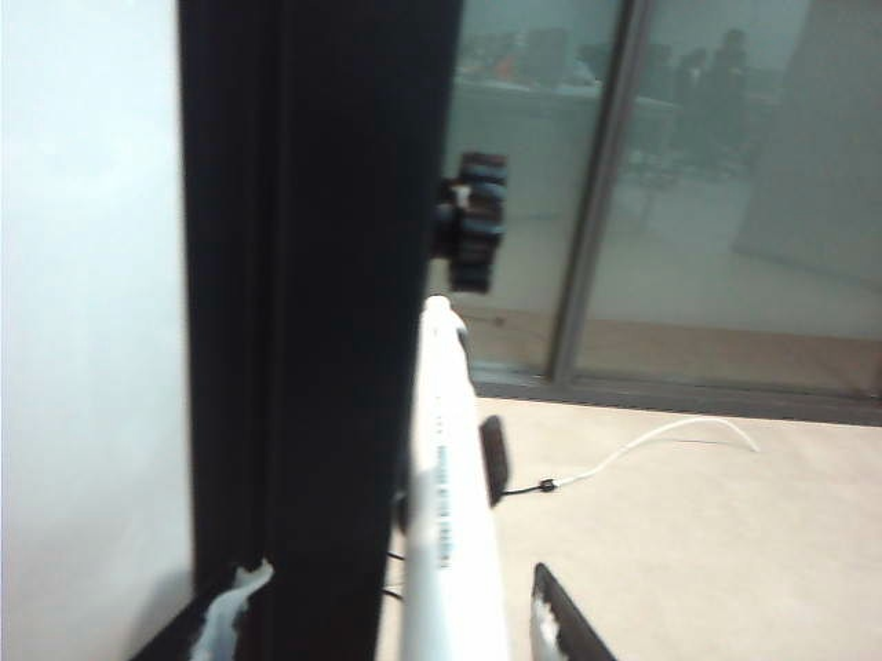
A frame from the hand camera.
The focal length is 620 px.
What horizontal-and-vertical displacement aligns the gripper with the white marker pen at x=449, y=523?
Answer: right by 0.9 cm; up by 0.5 cm
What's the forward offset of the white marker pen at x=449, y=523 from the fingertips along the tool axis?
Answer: 0.5 cm
